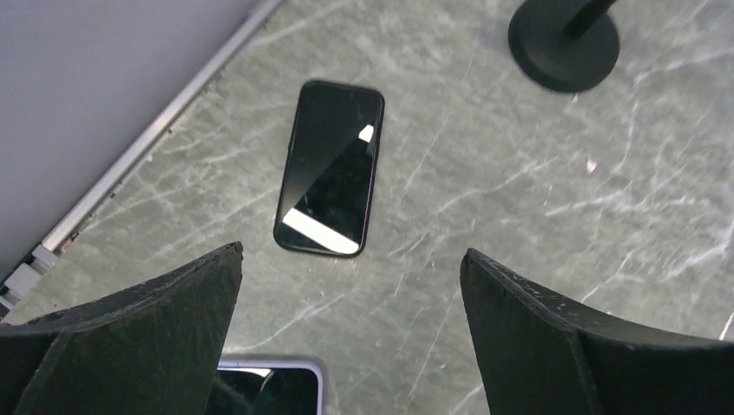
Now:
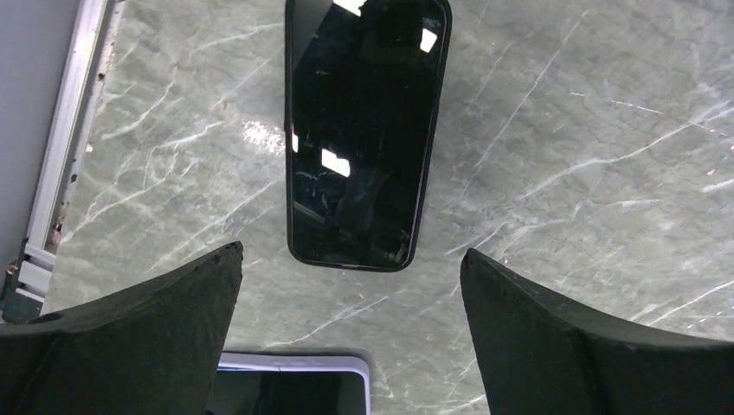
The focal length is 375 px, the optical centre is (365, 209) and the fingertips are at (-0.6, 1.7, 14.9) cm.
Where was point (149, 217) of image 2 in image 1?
[169, 211]
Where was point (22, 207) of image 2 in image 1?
[66, 201]
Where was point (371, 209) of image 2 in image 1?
[337, 207]
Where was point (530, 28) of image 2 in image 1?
[425, 116]
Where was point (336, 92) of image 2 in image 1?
[321, 136]
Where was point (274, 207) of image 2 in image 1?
[267, 209]
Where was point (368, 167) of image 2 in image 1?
[337, 182]
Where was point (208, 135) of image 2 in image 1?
[235, 156]
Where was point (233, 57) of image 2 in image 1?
[264, 115]
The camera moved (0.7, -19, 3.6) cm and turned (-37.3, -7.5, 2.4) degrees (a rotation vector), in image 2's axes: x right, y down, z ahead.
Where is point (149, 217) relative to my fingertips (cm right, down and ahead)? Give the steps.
Match in image 1: (169, 211)
Lens distortion: small
With the camera's turn undone = (169, 211) rotated by (37.3, 7.5, -2.4) degrees = (187, -54)
Parallax in y = -54 - 217 = -271 px
Pixels from centre = -54 - 209 = -263 px
Depth = (focal length · move down - pixels from centre · move ahead) / parallax = (375 · (-19) - (-263) · 3.6) / (-271) = (-7125 - (-946.8)) / (-271) = -6178.2 / (-271) = 22.8 cm
Right of the camera ≈ -13.3 cm
Down from the camera ≈ 0.5 cm
Offset = (right, down, depth) - fingertips = (-13.3, 0.5, 22.8) - (-0.6, 1.7, 14.9) = (-12.7, -1.2, 7.9) cm
Is that point where the fingertips would close? no
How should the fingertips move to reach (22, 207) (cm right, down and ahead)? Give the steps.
Match in image 1: (66, 201)
Lens distortion: small
With the camera's turn undone = (66, 201) rotated by (37.3, 7.5, -2.4) degrees = (74, -57)
Parallax in y = -57 - 207 = -264 px
Pixels from centre = -57 - 209 = -266 px
Depth = (focal length · move down - pixels from centre · move ahead) / parallax = (375 · (-19) - (-266) · 3.6) / (-264) = (-7125 - (-957.6)) / (-264) = -6167.4 / (-264) = 23.4 cm
Right of the camera ≈ -21.8 cm
Down from the camera ≈ -0.2 cm
Offset = (right, down, depth) - fingertips = (-21.8, -0.2, 23.4) - (-0.6, 1.7, 14.9) = (-21.2, -1.9, 8.5) cm
Is that point where the fingertips would close? no
